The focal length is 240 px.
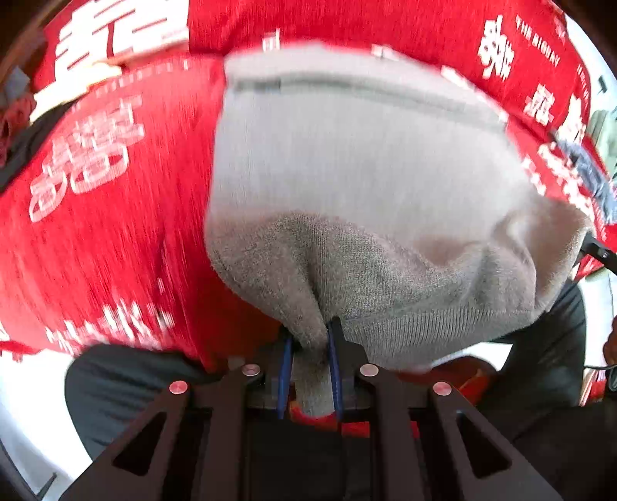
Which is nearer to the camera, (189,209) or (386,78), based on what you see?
(189,209)

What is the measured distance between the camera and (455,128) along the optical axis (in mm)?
209

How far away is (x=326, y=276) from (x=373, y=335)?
0.147ft

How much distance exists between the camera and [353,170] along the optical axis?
0.169m

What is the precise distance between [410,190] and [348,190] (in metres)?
0.054

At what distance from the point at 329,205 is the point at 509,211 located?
0.704 ft

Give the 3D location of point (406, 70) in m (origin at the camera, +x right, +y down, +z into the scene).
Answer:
(0.157, -0.316, 0.272)

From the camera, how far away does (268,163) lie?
0.161 meters

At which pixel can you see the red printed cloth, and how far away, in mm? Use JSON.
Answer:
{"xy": [116, 239], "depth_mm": 141}

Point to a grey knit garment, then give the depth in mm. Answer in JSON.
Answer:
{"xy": [359, 162], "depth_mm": 172}

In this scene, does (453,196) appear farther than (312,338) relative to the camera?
Yes

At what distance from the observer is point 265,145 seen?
0.165 metres

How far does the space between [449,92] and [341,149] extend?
283 mm

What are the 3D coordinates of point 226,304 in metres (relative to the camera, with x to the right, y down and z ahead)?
(-0.059, 0.029, 0.158)

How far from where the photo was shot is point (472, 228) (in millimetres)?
177

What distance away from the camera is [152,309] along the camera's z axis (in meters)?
0.147

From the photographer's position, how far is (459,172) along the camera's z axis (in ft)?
0.616

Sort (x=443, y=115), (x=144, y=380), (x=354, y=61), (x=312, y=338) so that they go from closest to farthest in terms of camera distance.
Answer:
1. (x=312, y=338)
2. (x=144, y=380)
3. (x=443, y=115)
4. (x=354, y=61)

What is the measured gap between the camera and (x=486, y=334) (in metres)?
0.121
